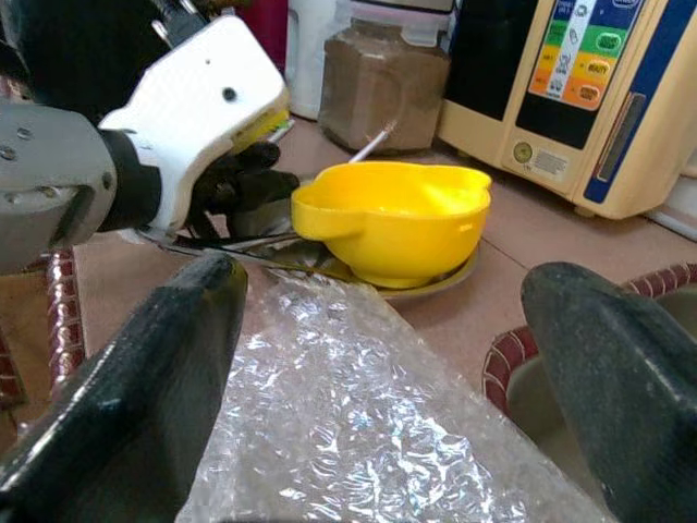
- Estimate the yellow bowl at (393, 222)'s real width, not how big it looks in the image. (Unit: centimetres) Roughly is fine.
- It's about 11 centimetres across.
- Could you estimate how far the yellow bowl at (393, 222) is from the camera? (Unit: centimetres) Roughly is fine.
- Somewhere near 22 centimetres.
